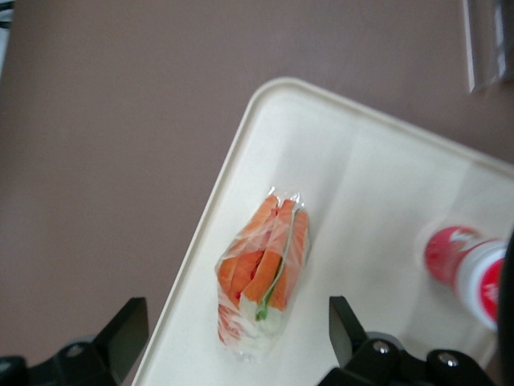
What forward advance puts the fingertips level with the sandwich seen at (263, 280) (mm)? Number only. 29
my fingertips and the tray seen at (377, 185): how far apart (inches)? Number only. 6.5
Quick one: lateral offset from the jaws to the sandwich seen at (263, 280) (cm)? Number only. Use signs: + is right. 1.2
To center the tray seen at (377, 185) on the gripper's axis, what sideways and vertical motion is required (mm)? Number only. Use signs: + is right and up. (108, 46)
